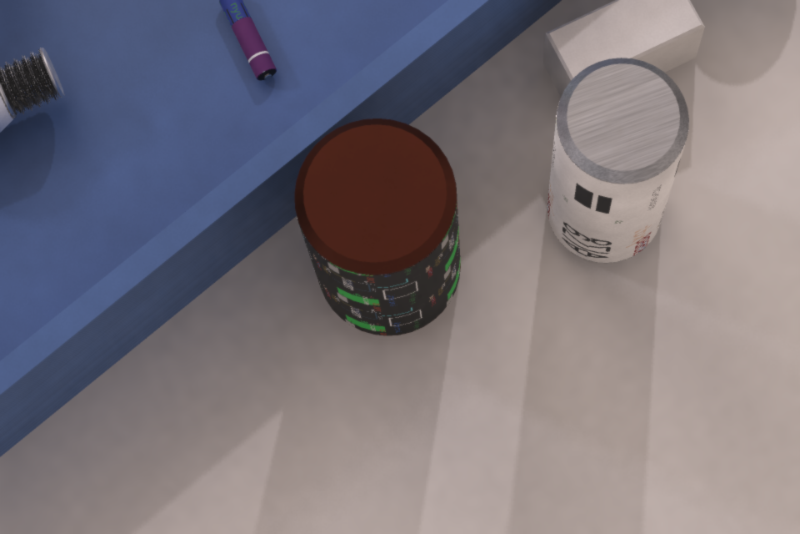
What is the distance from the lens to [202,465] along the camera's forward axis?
89.9 centimetres

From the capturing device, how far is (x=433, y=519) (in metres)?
0.889

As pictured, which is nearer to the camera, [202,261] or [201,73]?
[202,261]

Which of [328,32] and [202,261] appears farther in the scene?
[328,32]

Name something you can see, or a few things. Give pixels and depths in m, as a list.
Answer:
- can [615, 158]: 0.787 m
- block [625, 36]: 0.897 m

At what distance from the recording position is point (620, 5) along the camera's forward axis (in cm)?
90.1

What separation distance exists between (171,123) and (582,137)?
23.4 centimetres

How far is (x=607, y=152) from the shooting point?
0.788 metres

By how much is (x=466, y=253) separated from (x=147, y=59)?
179 mm

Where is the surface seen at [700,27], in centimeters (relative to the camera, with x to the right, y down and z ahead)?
(13.6, -10.8, 89.8)

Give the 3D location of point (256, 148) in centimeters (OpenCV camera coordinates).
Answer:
(-6.8, -5.5, 93.3)

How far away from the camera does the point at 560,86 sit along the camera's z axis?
3.031 ft

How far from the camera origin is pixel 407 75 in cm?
87.4

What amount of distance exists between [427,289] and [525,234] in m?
0.091

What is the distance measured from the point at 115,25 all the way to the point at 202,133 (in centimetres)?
7.0

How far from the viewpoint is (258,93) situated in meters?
0.939

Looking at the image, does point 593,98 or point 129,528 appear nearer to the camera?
point 593,98

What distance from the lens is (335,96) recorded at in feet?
2.826
